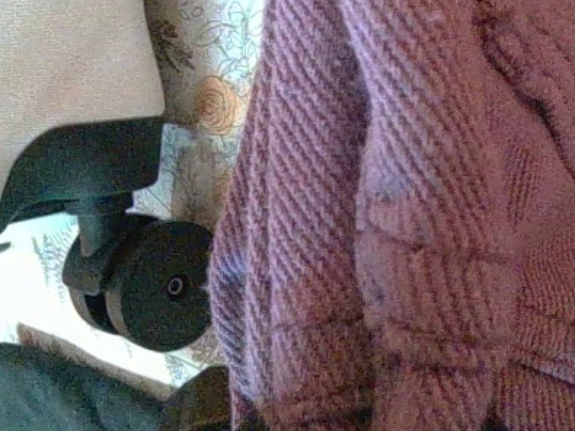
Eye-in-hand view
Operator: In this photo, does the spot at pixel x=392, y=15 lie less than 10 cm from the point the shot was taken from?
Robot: Yes.
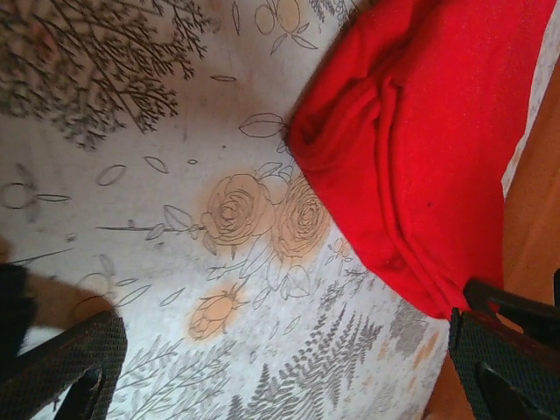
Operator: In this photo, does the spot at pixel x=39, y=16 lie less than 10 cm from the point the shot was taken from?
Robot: Yes.
